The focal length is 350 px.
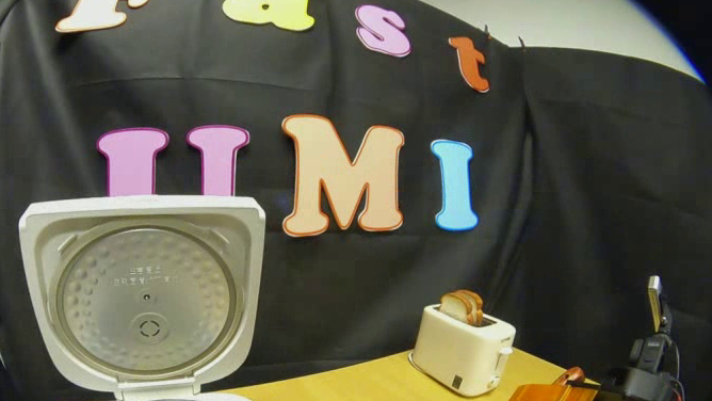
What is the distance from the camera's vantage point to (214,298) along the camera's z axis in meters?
0.293

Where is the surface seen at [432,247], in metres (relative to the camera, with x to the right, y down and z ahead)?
(0.205, 0.131, 0.883)

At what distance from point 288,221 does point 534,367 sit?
74.2 cm

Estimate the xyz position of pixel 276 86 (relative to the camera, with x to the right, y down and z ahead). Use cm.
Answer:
(-14.8, -28.1, 68.2)

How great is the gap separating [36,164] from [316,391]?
73.6 centimetres

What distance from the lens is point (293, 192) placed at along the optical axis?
69.2cm

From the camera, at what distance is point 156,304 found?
260 millimetres

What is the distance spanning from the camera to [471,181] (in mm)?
930

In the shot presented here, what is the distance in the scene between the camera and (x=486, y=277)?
36.47 inches

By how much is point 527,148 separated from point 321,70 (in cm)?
64.2

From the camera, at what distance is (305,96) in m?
0.711

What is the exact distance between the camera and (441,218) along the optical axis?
89.5cm

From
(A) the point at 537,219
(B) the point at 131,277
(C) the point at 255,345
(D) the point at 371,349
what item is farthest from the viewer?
(A) the point at 537,219

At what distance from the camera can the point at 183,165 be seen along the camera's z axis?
1.935 feet

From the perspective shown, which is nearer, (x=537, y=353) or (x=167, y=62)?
(x=167, y=62)

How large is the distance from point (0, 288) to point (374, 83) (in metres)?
0.940

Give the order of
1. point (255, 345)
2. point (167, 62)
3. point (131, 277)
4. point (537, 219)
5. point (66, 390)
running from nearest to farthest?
point (131, 277) < point (66, 390) < point (167, 62) < point (255, 345) < point (537, 219)

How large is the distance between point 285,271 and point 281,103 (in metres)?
0.404

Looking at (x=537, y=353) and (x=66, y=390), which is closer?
(x=66, y=390)

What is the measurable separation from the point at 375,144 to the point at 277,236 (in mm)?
334

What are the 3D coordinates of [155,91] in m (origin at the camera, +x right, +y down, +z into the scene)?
(-0.367, -0.272, 0.565)

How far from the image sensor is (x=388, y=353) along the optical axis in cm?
81.0

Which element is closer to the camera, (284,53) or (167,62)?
(167,62)
